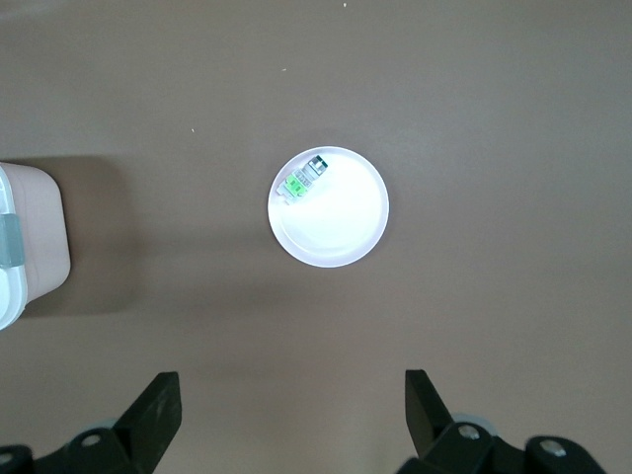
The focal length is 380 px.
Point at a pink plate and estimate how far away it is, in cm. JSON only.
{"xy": [341, 232], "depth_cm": 60.3}
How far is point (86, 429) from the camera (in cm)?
65.9
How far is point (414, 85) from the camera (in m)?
0.57
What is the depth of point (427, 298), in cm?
61.8
